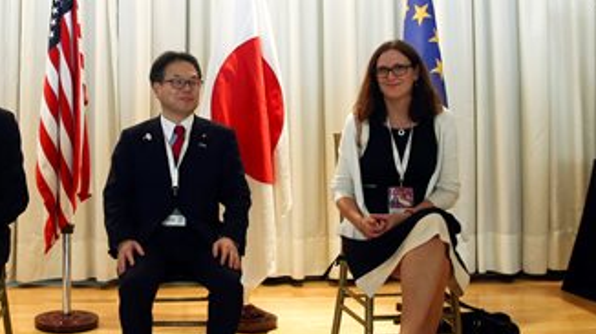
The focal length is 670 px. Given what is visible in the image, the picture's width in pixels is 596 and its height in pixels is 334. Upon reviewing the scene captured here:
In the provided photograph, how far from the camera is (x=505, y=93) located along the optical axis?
16.4ft

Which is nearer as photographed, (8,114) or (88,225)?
(8,114)

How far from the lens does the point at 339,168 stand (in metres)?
3.03

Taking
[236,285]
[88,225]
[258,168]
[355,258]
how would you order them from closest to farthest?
[236,285], [355,258], [258,168], [88,225]

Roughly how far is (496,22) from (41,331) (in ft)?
12.0

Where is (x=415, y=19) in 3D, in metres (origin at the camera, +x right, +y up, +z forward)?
(0.67, 0.86, 4.03)

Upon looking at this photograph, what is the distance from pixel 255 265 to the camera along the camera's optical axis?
12.0ft

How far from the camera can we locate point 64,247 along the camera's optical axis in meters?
3.72

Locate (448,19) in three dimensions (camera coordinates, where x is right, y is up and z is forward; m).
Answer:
(1.04, 1.05, 4.92)

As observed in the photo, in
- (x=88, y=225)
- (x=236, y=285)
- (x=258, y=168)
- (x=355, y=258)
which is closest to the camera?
(x=236, y=285)

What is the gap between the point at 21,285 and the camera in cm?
441

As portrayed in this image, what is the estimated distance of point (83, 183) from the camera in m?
3.71

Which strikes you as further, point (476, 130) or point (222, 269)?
point (476, 130)

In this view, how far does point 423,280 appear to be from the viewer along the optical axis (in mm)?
2791

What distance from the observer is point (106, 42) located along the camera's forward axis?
4.43 metres

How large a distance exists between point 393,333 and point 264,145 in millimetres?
1201

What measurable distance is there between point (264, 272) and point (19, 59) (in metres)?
2.25

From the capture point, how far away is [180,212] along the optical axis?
2.66 meters

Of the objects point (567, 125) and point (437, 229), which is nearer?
point (437, 229)

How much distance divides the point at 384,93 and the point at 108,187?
1245 mm

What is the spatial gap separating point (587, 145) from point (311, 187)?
6.61 ft

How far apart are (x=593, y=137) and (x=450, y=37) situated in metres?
1.26

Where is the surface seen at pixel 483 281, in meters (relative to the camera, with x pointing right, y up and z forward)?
(1.27, -0.79, 5.06)
